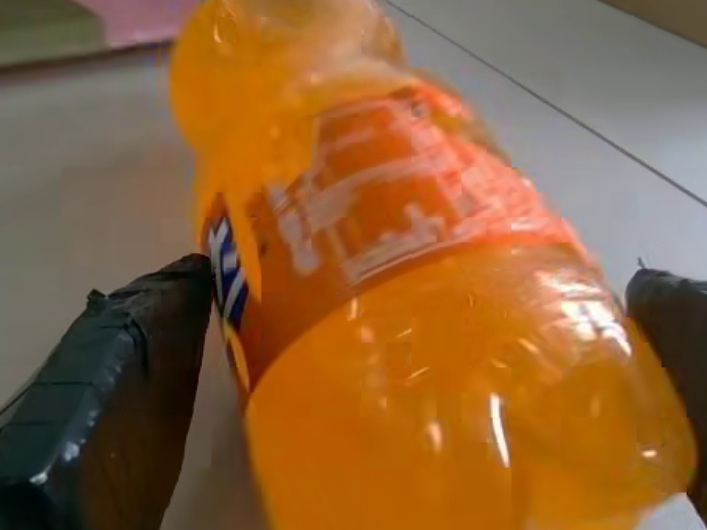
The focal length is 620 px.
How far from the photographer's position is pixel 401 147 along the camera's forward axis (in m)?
0.093

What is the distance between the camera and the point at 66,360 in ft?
0.221

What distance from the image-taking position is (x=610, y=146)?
0.697ft

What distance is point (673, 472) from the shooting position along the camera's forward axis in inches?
2.75

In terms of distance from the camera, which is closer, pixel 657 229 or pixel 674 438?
pixel 674 438

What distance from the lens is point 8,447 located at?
5.8 centimetres

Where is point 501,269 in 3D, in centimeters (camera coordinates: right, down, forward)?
(1.8, 0.1, 7.7)

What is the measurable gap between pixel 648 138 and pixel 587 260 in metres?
0.161

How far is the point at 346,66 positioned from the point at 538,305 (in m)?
0.057

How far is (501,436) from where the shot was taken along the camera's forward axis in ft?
0.223

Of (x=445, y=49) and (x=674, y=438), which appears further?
(x=445, y=49)

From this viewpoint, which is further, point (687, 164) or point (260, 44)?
point (687, 164)

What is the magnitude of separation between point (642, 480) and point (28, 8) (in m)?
0.183

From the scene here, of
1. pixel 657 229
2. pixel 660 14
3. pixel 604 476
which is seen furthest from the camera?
pixel 660 14

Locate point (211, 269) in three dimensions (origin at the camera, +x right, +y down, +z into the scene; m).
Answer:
(-0.023, 0.001, 0.102)

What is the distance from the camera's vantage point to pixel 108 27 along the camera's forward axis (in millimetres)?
181

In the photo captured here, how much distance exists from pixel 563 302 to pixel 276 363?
0.120ft

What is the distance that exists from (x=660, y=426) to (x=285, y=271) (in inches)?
1.97

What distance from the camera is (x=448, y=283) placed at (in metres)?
0.074

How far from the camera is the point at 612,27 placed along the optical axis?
28.4 centimetres

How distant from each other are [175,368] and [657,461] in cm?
6.2

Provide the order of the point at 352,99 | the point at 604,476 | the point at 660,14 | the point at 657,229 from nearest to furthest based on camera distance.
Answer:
the point at 604,476
the point at 352,99
the point at 657,229
the point at 660,14

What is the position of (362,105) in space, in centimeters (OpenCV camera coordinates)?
(0.1, -2.5, 9.5)
